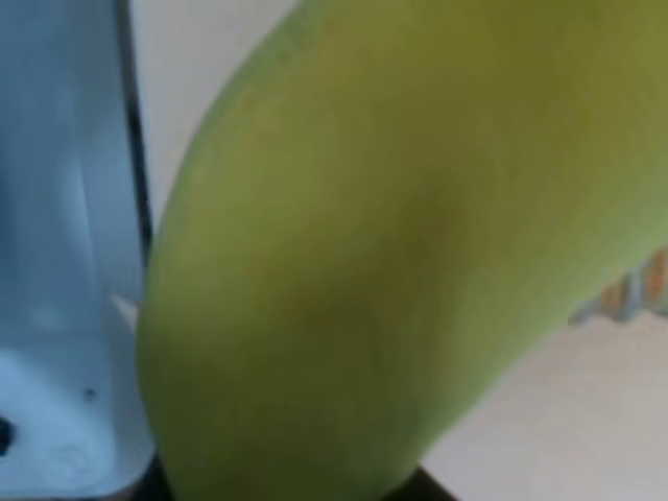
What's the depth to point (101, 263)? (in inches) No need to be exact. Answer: 18 in
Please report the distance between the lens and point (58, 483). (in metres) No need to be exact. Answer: 0.49 m
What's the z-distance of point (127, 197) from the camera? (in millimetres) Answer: 457 mm
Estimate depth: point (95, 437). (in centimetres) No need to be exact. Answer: 48 cm
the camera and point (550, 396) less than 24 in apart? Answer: yes
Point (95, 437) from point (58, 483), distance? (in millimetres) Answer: 47 mm
